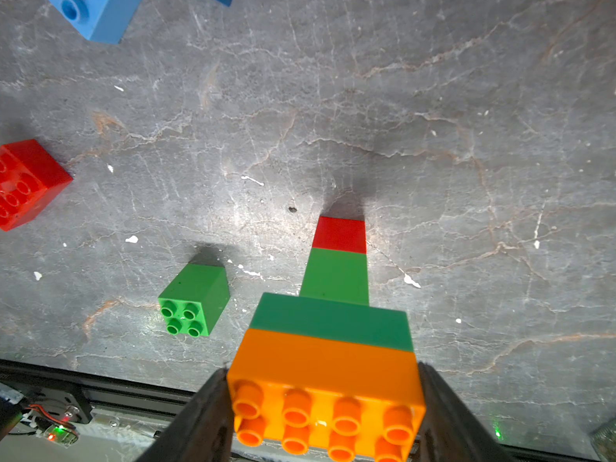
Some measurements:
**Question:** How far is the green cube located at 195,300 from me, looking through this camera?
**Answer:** Around 18.6 centimeters

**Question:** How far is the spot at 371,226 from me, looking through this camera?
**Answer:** Around 18.0 centimeters

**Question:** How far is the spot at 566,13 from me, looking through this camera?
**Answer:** Around 11.5 centimeters

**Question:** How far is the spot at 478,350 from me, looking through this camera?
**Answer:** Around 21.7 centimeters

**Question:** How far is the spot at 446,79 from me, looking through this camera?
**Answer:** Around 13.4 centimeters

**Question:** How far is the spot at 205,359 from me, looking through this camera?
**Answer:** Around 27.8 centimeters

